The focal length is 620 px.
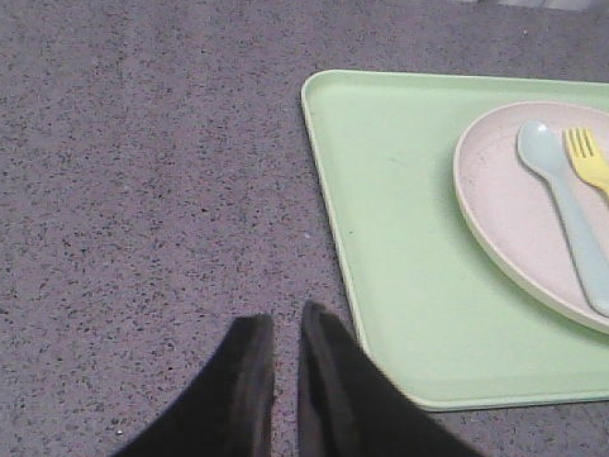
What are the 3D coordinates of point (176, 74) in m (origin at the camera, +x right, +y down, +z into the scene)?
(-0.094, -0.113, 0.451)

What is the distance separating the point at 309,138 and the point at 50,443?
243 mm

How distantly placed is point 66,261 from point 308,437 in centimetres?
25.8

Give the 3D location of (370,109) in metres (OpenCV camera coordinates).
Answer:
(0.049, -0.089, 0.462)

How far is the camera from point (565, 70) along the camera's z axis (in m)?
0.557

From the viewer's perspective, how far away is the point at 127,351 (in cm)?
30.4

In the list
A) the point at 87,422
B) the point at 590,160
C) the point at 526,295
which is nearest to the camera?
the point at 87,422

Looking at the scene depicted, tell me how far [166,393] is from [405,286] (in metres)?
0.147

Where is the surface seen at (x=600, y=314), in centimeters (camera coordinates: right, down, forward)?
(17.1, 5.0, 36.9)

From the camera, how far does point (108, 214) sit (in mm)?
355

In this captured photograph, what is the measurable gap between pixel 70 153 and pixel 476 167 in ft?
0.878

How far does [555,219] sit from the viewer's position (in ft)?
1.363

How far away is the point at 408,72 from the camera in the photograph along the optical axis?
0.509 m

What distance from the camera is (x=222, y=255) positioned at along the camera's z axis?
1.156 ft

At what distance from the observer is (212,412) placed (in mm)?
82

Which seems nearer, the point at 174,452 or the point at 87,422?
the point at 174,452

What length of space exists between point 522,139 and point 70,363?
1.098ft

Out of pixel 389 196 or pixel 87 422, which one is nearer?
pixel 87 422

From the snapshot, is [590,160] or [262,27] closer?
[590,160]

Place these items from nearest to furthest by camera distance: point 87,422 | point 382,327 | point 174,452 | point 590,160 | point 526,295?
point 174,452 → point 87,422 → point 382,327 → point 526,295 → point 590,160

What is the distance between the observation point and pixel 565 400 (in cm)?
32.9

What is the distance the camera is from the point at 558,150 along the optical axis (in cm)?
45.1
